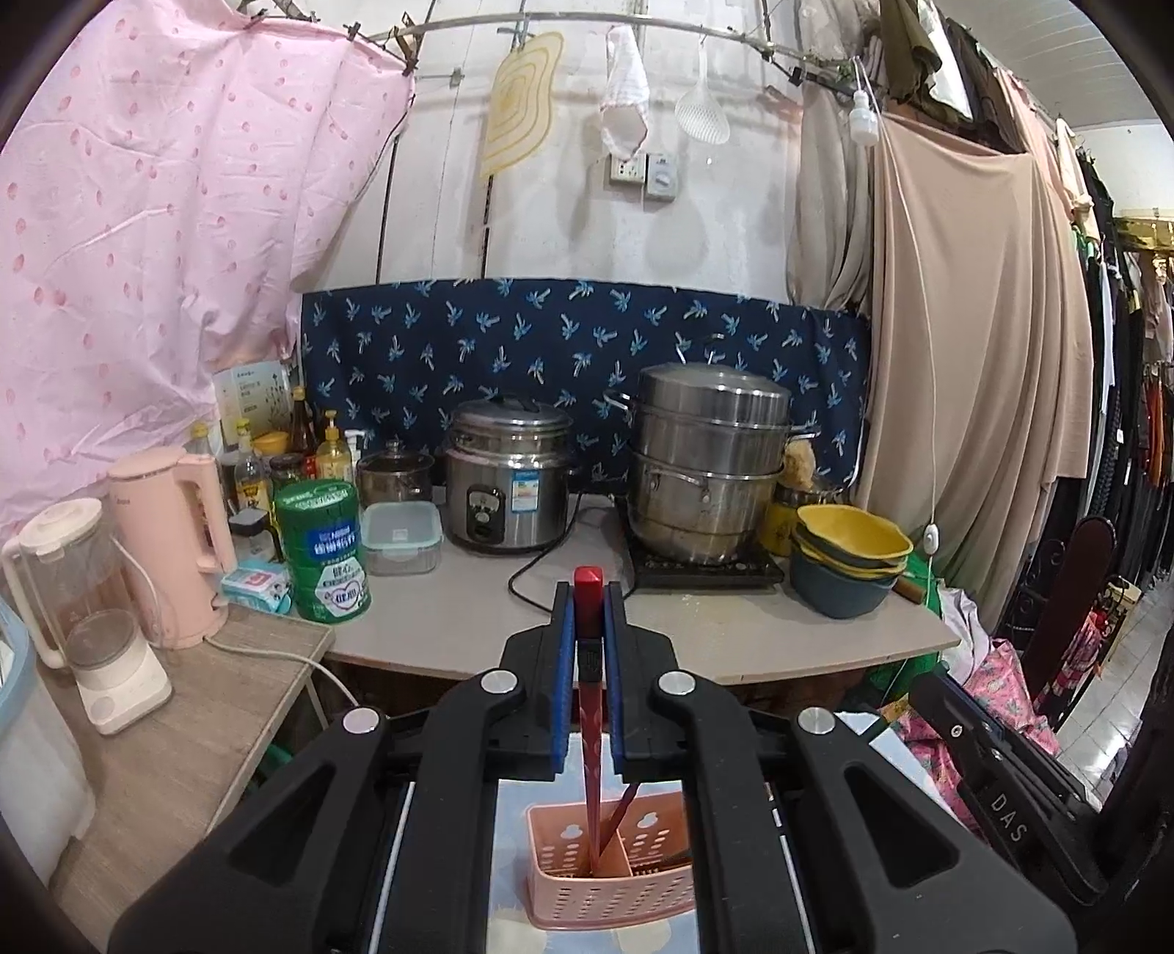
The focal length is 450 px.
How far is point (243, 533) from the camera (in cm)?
62.2
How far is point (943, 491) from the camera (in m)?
0.988
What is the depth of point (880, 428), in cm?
94.2
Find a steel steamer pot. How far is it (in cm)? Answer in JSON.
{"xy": [711, 428], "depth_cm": 67.8}
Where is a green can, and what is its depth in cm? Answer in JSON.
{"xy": [315, 511], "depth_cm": 51.1}
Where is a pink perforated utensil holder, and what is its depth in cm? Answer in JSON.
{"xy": [564, 853], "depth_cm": 26.2}
